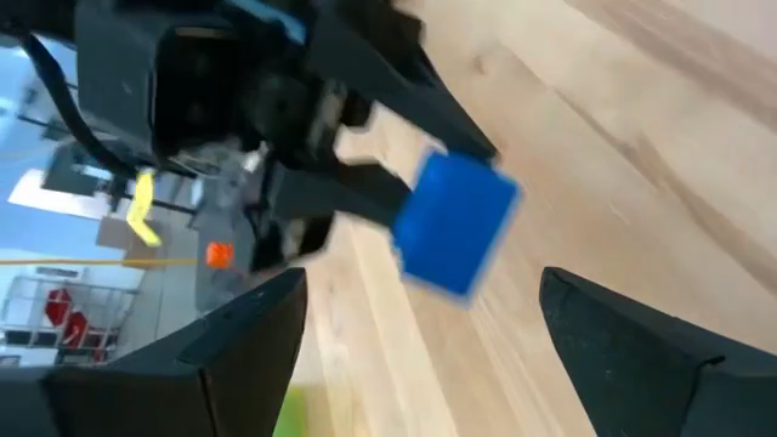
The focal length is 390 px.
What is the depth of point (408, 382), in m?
0.305
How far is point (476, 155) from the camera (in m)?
0.141
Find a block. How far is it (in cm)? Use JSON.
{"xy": [455, 221], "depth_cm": 11.9}
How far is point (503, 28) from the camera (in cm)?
32.2
